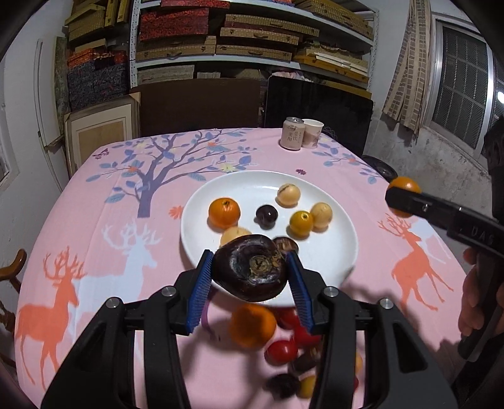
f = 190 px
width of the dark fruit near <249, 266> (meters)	0.04
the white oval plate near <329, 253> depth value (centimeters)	26
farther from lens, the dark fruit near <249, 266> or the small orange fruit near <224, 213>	small orange fruit
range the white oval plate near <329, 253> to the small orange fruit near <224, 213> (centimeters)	16
